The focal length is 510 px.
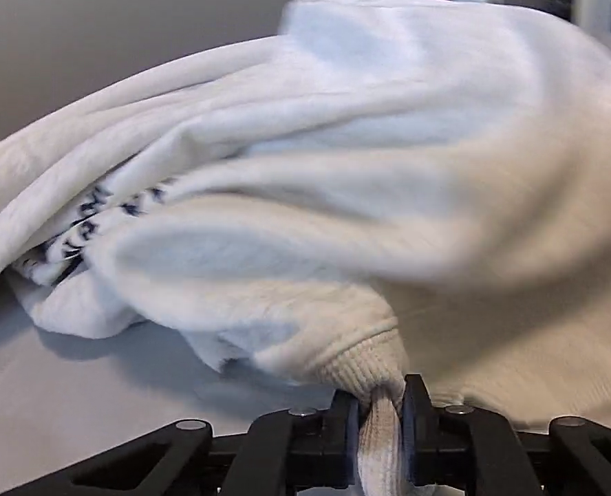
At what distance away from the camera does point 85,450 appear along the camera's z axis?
149 mm

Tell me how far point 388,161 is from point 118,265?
0.290 feet

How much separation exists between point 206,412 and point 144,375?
0.032m

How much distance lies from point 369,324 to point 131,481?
66 millimetres

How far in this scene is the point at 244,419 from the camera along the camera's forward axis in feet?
0.509

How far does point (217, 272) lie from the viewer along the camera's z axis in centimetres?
14.6

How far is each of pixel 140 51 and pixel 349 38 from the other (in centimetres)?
116.1

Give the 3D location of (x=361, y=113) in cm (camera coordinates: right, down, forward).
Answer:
(1.8, -4.4, 16.4)

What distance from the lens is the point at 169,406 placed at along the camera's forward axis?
0.163 m

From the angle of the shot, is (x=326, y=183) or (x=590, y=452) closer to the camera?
(x=590, y=452)

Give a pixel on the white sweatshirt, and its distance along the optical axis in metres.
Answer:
(353,164), 0.153 metres

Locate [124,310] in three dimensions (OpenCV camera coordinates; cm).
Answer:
(-6.4, 2.1, 17.2)

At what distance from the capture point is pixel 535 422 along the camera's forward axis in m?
0.135

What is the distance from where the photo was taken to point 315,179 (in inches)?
5.98

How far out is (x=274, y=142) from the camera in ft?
0.549

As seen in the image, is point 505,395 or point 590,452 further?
point 505,395

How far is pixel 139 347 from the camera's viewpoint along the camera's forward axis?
0.613ft

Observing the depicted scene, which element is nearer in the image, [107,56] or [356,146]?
[356,146]
